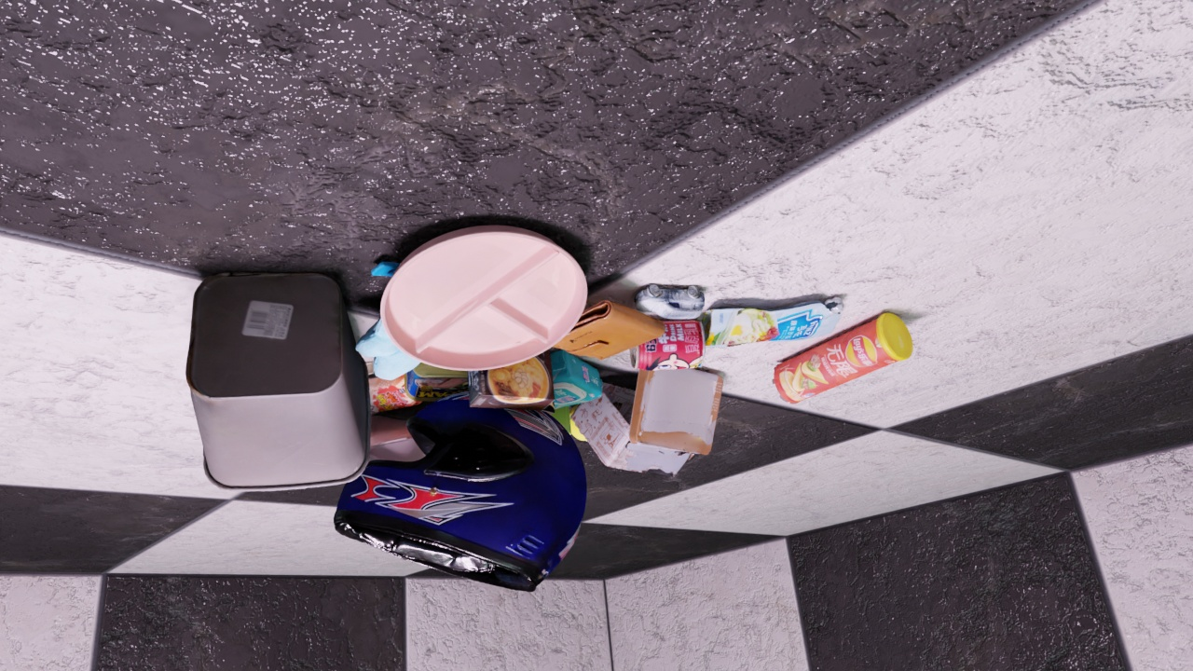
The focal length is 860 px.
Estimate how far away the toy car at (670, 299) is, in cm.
107.2
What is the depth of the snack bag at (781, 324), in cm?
116.5
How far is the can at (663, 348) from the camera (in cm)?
115.6
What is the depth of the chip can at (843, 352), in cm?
127.8
